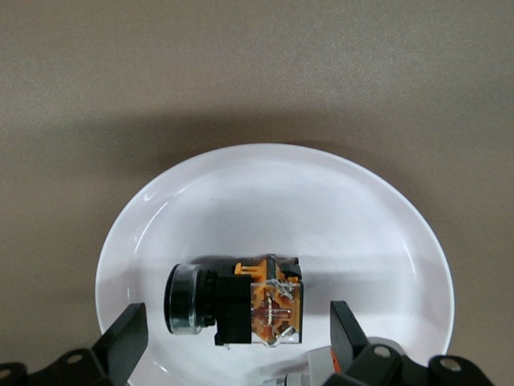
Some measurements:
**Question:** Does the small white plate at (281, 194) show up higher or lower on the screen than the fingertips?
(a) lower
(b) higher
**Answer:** b

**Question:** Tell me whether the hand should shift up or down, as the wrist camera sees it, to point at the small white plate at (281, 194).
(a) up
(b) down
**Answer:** a

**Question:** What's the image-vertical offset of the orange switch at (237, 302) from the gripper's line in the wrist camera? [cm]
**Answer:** 0.7 centimeters up

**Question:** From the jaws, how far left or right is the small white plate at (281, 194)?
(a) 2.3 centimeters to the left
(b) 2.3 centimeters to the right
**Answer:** b

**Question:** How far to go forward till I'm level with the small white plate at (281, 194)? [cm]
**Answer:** 0.8 centimeters

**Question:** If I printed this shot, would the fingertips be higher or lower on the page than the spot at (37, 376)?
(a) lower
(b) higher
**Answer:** b

